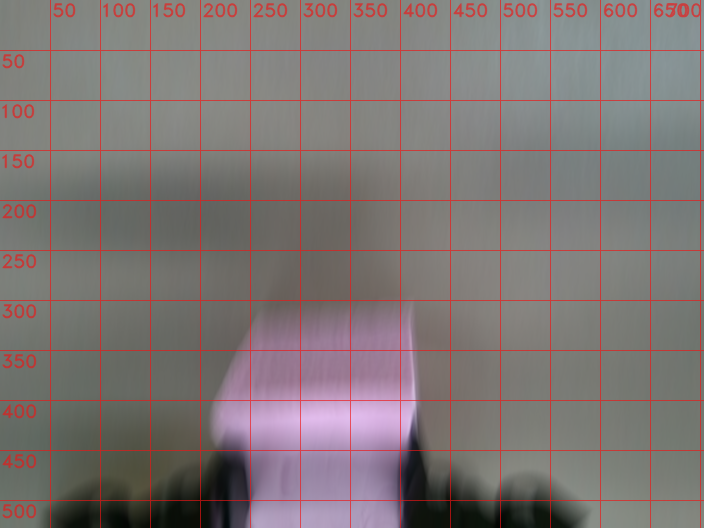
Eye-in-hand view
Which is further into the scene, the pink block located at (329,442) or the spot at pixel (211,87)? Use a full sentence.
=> In this photo, of the pink block located at (329,442) and the spot at pixel (211,87), the more distant one is the spot at pixel (211,87).
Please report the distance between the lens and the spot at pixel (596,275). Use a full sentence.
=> The distance between the lens and the spot at pixel (596,275) is 6.7 in.
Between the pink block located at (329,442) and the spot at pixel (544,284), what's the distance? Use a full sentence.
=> A straight line from the pink block located at (329,442) to the spot at pixel (544,284) would be 3.8 in long.
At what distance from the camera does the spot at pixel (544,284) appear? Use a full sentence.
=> The range from the camera to the spot at pixel (544,284) is 6.8 in.
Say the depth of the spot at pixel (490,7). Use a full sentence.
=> The z-distance from the camera to the spot at pixel (490,7) is 6.0 in.
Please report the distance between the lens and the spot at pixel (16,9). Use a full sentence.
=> The distance between the lens and the spot at pixel (16,9) is 6.5 in.
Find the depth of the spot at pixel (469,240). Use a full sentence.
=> The image puts the spot at pixel (469,240) at a depth of 6.8 in.
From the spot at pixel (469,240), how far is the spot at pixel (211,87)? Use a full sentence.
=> The spot at pixel (469,240) and the spot at pixel (211,87) sit about 4.1 in from each other.
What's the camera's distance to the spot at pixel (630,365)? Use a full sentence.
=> The distance from the camera to the spot at pixel (630,365) is 7.0 in.
